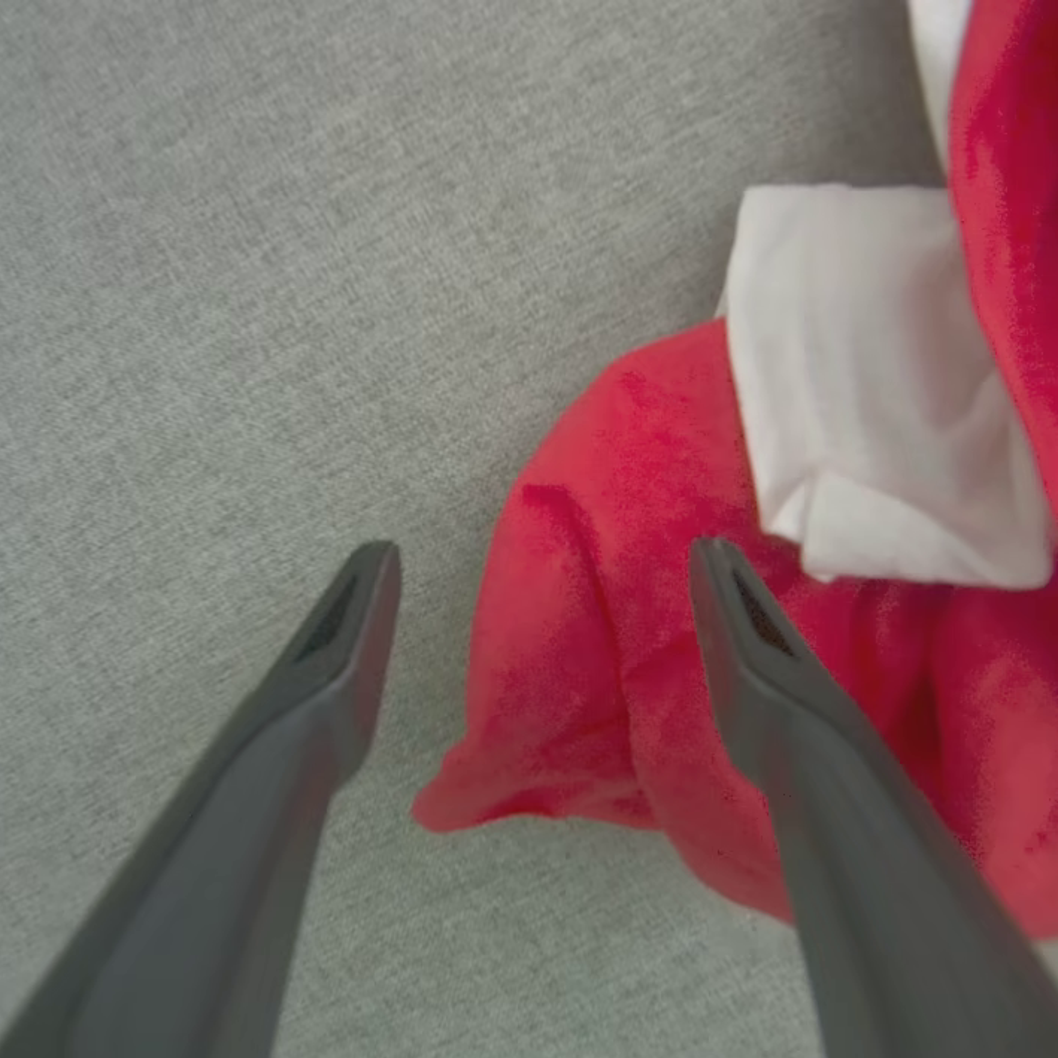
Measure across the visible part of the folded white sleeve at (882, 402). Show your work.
Physical size ≈ 6.3 cm
Edges: (842, 183), (916, 581)
Size in the image = √((916 - 842)² + (581 - 183)²) = 405 px
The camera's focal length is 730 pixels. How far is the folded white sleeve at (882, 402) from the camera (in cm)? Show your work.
Depth = focal length × physical size / size in the image = 730 × 6.3 / 405 = 11.4 cm
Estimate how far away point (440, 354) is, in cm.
14.1
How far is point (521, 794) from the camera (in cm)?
12.8
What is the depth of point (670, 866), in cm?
14.6
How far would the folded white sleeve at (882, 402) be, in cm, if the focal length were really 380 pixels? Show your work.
Depth = focal length × physical size / size in the image = 380 × 6.3 / 405 = 5.9 cm
